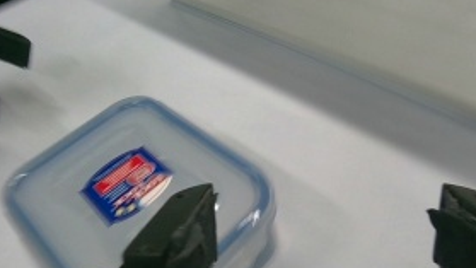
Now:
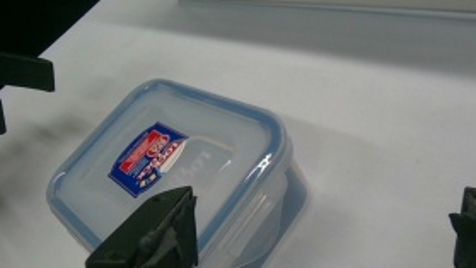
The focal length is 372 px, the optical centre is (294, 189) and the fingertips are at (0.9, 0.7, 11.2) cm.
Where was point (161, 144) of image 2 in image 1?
[144, 173]
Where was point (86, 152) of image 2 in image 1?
[55, 156]
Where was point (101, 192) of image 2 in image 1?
[70, 209]
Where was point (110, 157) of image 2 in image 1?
[83, 172]
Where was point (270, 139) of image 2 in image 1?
[259, 196]
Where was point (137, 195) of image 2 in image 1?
[111, 224]
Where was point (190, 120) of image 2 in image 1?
[178, 154]
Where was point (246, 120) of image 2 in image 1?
[237, 170]
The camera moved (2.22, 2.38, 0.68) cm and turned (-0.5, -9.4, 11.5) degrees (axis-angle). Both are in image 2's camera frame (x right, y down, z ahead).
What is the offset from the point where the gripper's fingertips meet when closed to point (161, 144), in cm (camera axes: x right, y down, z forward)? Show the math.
Match in image 1: (144, 173)
Lens distortion: small
Corrected for the turn = (144, 173) rotated by (0.5, 9.4, -11.5) degrees = (210, 193)
Parallax in x = 210 − 161 = 49 px
Pixels from centre = 210 − 294 = -84 px
Depth = (focal length × move right − pixels from centre × move ahead) ÷ parallax = (372 × 2.22 − (-84) × 0.68) ÷ 49 = (825.84 − (-57.12)) ÷ 49 = 882.96 ÷ 49 = 18.0 cm
Right of the camera = (x − centre x) × depth ÷ focal length = (161 − 294) × 18.0 ÷ 372 = -6.4 cm
Down from the camera = (y − centre y) × depth ÷ focal length = (144 − 189) × 18.0 ÷ 372 = -2.2 cm
Offset = (right, down, depth) − fingertips = (-6.4, -2.2, 18.0) − (0.9, 0.7, 11.2) = (-7.3, -2.9, 6.8) cm
Between the fingers? no
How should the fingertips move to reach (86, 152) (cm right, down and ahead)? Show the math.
Match in image 1: (55, 156)
Lens distortion: small
Corrected for the turn = (55, 156) rotated by (0.5, 9.4, -11.5) degrees = (131, 194)
Parallax in x = 131 − 86 = 45 px
Pixels from centre = 131 − 294 = -163 px
Depth = (focal length × move right − pixels from centre × move ahead) ÷ parallax = (372 × 2.22 − (-163) × 0.68) ÷ 45 = (825.84 − (-110.84)) ÷ 45 = 936.68 ÷ 45 = 20.8 cm
Right of the camera = (x − centre x) × depth ÷ focal length = (86 − 294) × 20.8 ÷ 372 = -11.6 cm
Down from the camera = (y − centre y) × depth ÷ focal length = (152 − 189) × 20.8 ÷ 372 = -2.1 cm
Offset = (right, down, depth) − fingertips = (-11.6, -2.1, 20.8) − (0.9, 0.7, 11.2) = (-12.5, -2.8, 9.6) cm
Between the fingers? no
